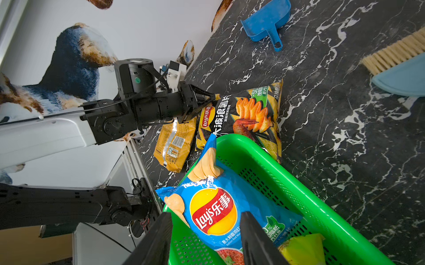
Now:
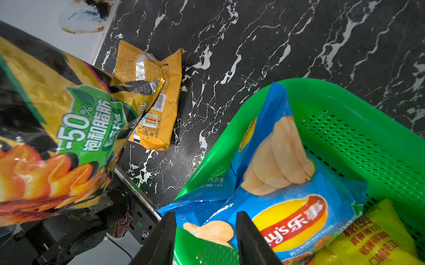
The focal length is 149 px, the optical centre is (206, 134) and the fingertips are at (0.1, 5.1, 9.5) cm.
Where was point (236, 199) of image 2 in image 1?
[184, 182]
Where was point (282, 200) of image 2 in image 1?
[205, 187]
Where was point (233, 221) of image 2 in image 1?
[183, 196]
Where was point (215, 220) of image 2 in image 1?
[175, 193]
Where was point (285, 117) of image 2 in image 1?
[210, 148]
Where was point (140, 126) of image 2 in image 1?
[167, 155]
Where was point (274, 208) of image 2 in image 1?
[202, 192]
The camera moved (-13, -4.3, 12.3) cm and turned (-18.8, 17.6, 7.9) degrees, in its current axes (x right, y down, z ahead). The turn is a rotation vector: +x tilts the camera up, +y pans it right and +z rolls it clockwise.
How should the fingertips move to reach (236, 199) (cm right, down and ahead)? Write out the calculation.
In image 1: (184, 182)
Lens distortion: small
Corrected for the turn = (184, 182) rotated by (18.8, -17.6, -7.9) degrees = (140, 139)
Shift in x = 140 - 236 = -96 px
Pixels from centre = 140 - 206 = -66 px
Depth = (focal length * move right - pixels from centre * move ahead) / shift = (149 * (-13) - (-66) * 12.3) / (-96) = (-1937 - (-811.8)) / (-96) = -1125.2 / (-96) = 11.7 cm
Right of the camera ~ 2.4 cm
Down from the camera ~ 4.8 cm
Offset = (right, down, depth) - fingertips = (2.4, 4.8, 11.7) - (0.1, 5.1, 9.5) = (2.3, -0.3, 2.2) cm
If I closed now, would that point be between the fingertips? no
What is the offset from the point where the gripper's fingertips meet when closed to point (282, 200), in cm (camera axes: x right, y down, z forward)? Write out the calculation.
In image 1: (205, 187)
Lens distortion: small
Corrected for the turn = (205, 187) rotated by (18.8, -17.6, -7.9) degrees = (163, 140)
Shift in x = 163 - 282 = -119 px
Pixels from centre = 163 - 206 = -43 px
Depth = (focal length * move right - pixels from centre * move ahead) / shift = (149 * (-13) - (-43) * 12.3) / (-119) = (-1937 - (-528.9)) / (-119) = -1408.1 / (-119) = 11.8 cm
Right of the camera ~ 6.1 cm
Down from the camera ~ 4.9 cm
Offset = (right, down, depth) - fingertips = (6.1, 4.9, 11.8) - (0.1, 5.1, 9.5) = (6.0, -0.2, 2.3) cm
If I closed now, would that point be between the fingertips? no
